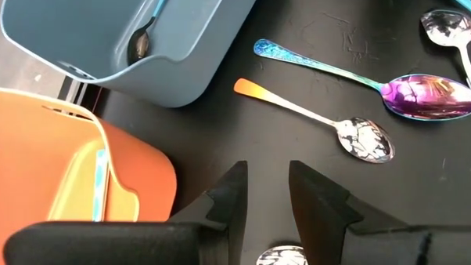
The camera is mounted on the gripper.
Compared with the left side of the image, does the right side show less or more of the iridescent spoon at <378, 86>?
more
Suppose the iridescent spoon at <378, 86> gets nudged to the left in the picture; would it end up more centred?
yes
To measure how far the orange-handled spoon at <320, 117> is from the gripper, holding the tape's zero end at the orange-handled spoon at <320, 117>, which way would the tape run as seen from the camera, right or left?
left
